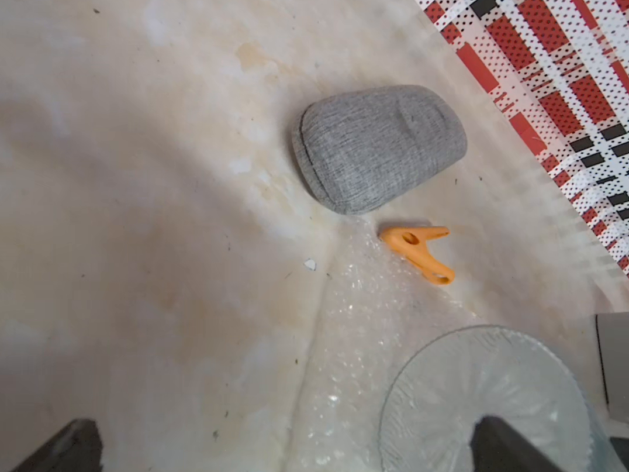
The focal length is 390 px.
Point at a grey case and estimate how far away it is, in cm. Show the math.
Position in the image: (379, 145)
Edges: (352, 91), (403, 194)
Span in the image = sqrt((403 - 352)^2 + (194 - 91)^2) = 115 px
Real span ≈ 5.7 cm
Distance from the camera = focal length * real span / span in the image = 390 * 5.7 / 115 = 19.3 cm
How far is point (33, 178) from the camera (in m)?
0.13
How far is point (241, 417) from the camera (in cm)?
14.9
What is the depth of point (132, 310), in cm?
13.7
